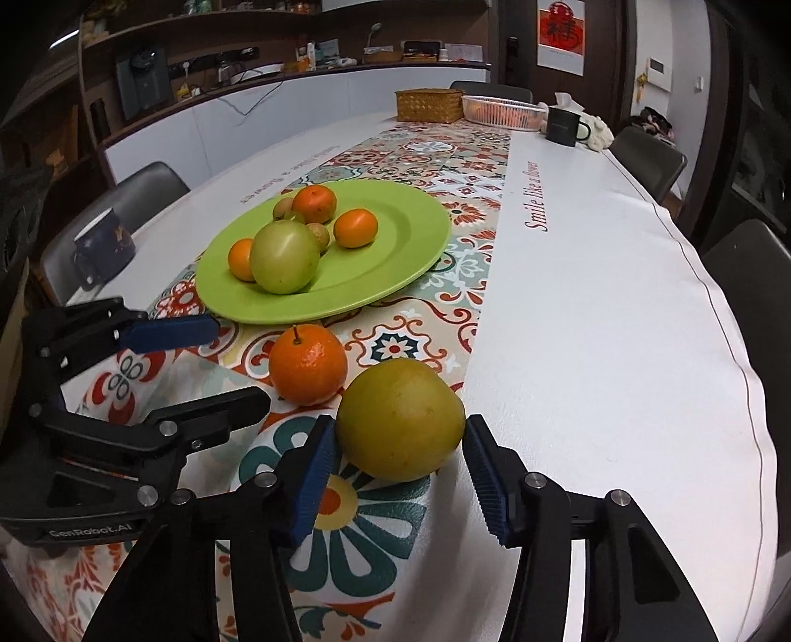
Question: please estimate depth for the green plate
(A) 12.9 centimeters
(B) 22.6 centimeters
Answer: (B)

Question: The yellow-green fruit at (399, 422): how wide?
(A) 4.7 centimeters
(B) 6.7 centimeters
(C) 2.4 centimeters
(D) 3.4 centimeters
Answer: (A)

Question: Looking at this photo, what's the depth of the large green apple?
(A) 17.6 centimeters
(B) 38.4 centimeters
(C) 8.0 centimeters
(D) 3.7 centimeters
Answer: (A)

